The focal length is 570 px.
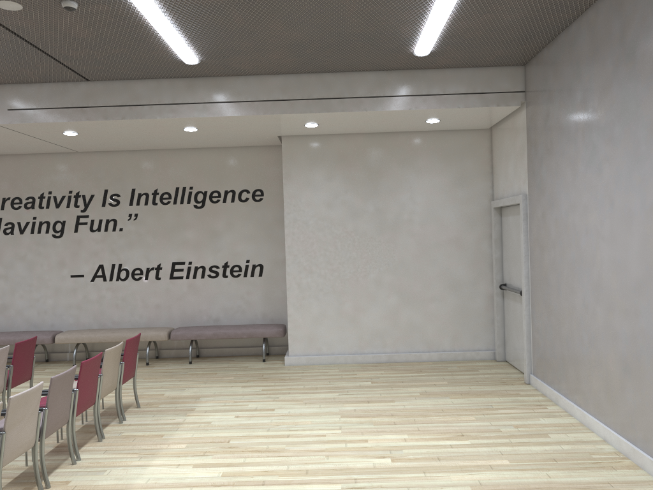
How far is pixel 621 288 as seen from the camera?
4842 mm

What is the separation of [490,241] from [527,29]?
3.60 meters

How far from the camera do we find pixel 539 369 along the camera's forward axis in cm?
688

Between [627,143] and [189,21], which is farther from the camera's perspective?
[189,21]

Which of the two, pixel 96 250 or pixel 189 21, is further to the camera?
pixel 96 250

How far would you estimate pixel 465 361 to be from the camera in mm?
8543

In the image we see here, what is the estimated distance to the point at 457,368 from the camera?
812cm

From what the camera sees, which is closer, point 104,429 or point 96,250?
point 104,429

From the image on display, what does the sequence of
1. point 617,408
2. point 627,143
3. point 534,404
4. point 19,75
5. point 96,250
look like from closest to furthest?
point 627,143 → point 617,408 → point 534,404 → point 19,75 → point 96,250

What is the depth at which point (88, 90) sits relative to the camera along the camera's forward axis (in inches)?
281

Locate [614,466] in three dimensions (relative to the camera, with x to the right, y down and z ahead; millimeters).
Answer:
(2354, 1802, 4623)

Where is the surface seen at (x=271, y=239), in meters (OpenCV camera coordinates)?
(-0.92, -0.10, 9.52)

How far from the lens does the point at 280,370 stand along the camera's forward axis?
27.4 ft

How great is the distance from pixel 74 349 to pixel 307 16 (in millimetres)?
7111

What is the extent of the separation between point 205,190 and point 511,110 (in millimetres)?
5005

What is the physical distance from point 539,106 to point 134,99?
4.94 metres

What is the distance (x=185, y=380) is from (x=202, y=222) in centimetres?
278

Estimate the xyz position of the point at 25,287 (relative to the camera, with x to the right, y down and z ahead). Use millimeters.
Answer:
(-5094, 710, 9582)

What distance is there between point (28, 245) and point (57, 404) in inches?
228

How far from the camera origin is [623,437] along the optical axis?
4.88 m

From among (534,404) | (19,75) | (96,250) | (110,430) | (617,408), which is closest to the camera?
(617,408)

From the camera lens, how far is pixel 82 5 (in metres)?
4.86

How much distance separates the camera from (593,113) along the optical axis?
5255 mm
